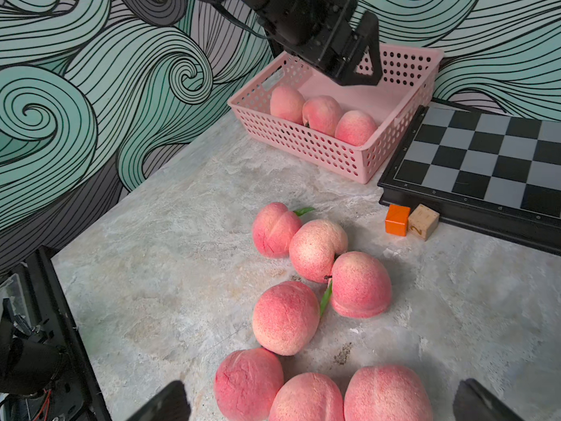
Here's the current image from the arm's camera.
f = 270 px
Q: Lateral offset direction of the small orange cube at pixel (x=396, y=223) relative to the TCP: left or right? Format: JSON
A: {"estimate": "right"}
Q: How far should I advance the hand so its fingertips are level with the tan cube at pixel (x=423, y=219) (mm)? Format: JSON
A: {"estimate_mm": 275}
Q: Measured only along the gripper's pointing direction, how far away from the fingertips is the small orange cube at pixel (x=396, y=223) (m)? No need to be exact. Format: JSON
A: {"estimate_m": 0.28}
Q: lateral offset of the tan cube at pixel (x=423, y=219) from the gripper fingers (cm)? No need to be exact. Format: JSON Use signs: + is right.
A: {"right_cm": 14}
